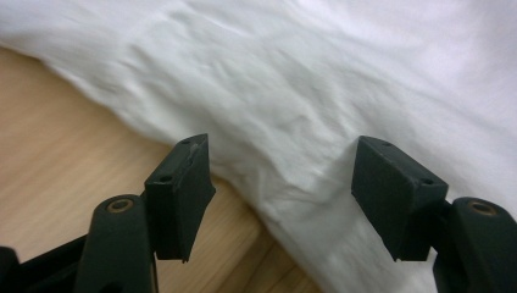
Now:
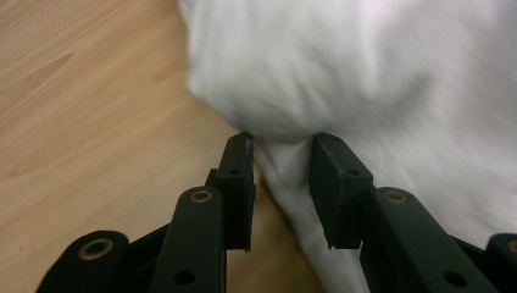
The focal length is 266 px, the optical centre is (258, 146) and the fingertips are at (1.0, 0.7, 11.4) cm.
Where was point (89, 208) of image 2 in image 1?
out of view
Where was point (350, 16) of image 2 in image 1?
[48, 28]
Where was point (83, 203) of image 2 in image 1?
out of view
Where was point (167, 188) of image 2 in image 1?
out of view
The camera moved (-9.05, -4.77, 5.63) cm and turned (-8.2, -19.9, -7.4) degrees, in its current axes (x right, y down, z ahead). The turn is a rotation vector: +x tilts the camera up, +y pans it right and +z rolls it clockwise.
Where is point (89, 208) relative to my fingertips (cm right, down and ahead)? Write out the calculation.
Same point in image 1: out of view, so can't triangulate
Depth by eye ~ 12.5 cm
Right of the camera = (x - centre x) * depth / focal length = (89 - 258) * 12.5 / 266 = -7.9 cm
Down from the camera = (y - centre y) * depth / focal length = (208 - 146) * 12.5 / 266 = 2.9 cm
Offset = (right, down, depth) - fingertips = (-7.9, 2.9, 12.5) - (1.0, 0.7, 11.4) = (-8.9, 2.2, 1.1) cm
Would closing now pinch that exact spot? no
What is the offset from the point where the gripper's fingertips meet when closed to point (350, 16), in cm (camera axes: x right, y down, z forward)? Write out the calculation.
Same point in image 1: (48, 28)
Lens distortion: small
With the camera's turn undone = (48, 28) rotated by (8.2, 19.9, 7.4) degrees = (176, -14)
Shift in x = 176 - 350 = -174 px
Pixels from centre = 176 - 258 = -82 px
Depth = (focal length * move right - pixels from centre * move ahead) / shift = (266 * (-9.05) - (-82) * 5.63) / (-174) = (-2407.3 - (-461.66)) / (-174) = -1945.64 / (-174) = 11.2 cm
Right of the camera = (x - centre x) * depth / focal length = (350 - 258) * 11.2 / 266 = 3.9 cm
Down from the camera = (y - centre y) * depth / focal length = (16 - 146) * 11.2 / 266 = -5.5 cm
Offset = (right, down, depth) - fingertips = (3.9, -5.5, 11.2) - (1.0, 0.7, 11.4) = (2.9, -6.2, -0.2) cm
Would closing now pinch that exact spot? no
